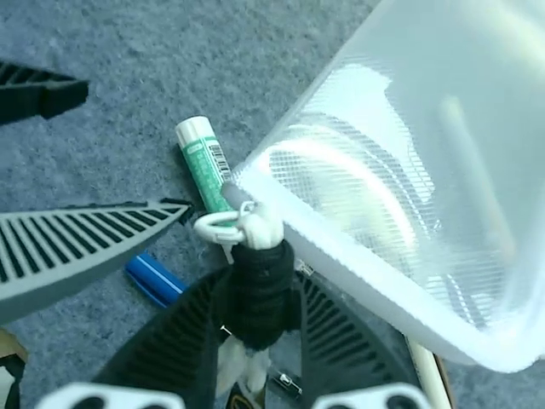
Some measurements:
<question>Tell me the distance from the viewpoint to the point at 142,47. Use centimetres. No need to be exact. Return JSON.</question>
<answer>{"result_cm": 22}</answer>
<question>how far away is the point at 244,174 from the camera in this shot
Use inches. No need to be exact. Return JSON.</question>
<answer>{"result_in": 5}</answer>
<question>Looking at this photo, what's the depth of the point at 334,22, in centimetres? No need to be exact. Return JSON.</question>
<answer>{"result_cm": 22}</answer>
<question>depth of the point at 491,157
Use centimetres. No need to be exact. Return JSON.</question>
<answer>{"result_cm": 21}</answer>
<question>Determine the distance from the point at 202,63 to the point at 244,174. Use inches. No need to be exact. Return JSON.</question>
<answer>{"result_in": 5}</answer>
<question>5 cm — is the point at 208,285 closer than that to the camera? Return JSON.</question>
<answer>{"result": false}</answer>
